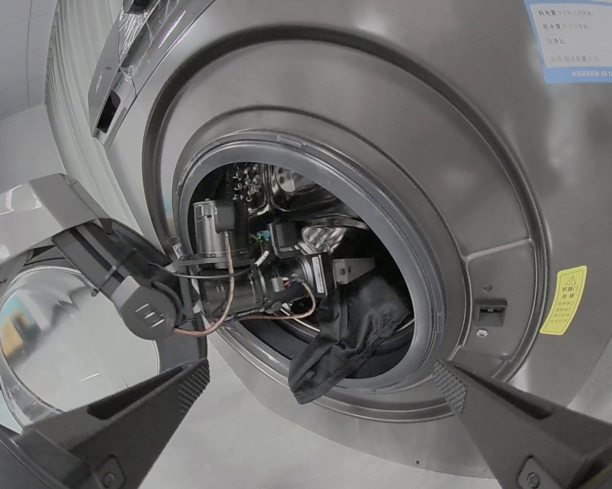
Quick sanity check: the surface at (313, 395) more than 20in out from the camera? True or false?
false
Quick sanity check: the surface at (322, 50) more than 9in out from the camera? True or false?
false
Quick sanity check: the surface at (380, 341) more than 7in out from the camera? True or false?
true
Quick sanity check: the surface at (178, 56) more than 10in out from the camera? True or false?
false
